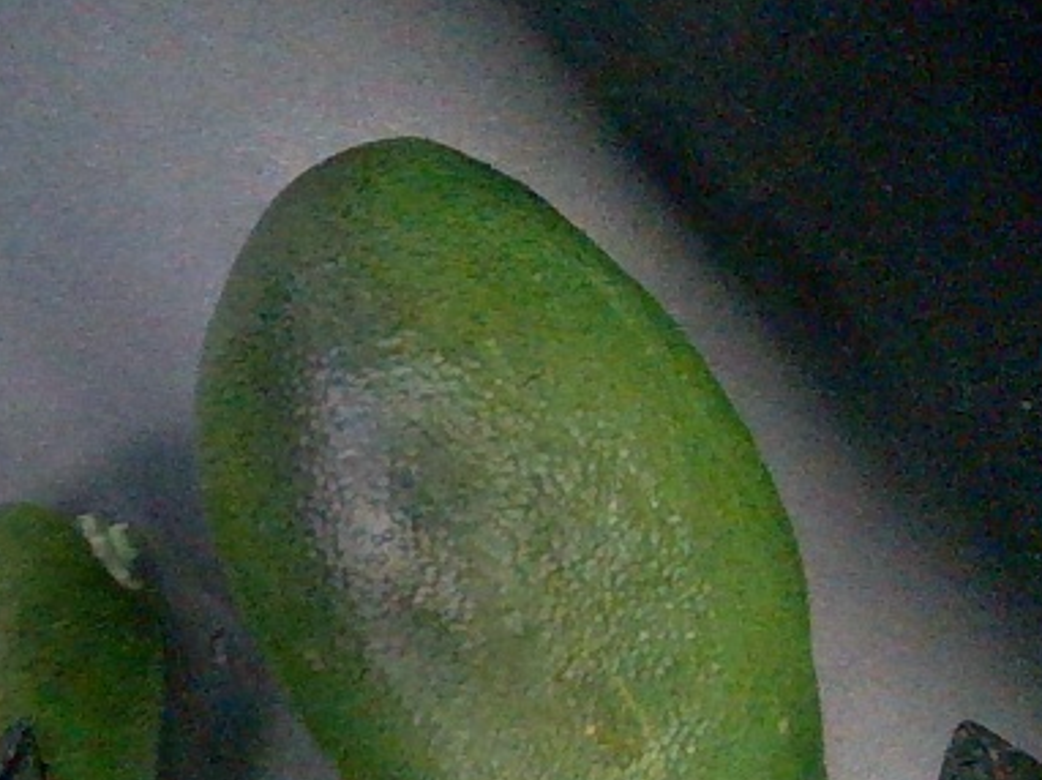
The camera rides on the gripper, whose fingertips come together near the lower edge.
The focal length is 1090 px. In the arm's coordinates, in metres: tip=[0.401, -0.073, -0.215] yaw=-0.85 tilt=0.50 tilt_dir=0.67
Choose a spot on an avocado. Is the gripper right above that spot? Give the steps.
Avocado: at (503, 527)
Going straight down, the gripper lands at: (465, 756)
Error right in the image ≈ 0.001 m
Error up in the image ≈ 0.021 m
Image right, in the arm's axes = (cos(yaw), sin(yaw)) = (cos(-0.85), sin(-0.85)) = (0.660, -0.751)
Image up, in the arm's axes = (-sin(yaw), cos(yaw)) = (0.751, 0.660)
Move = error right × image right + error up × image up = 0.001 × (0.660, -0.751) + 0.021 × (0.751, 0.660) = (0.016, 0.013) m
Goal = tip + move = (0.401, -0.073) + (0.016, 0.013) = (0.417, -0.060) m
Distance to move = √(0.016² + 0.013²) = 0.021 m
Lined up (within 0.02 m)? 0.021 ≥ 0.02, so no
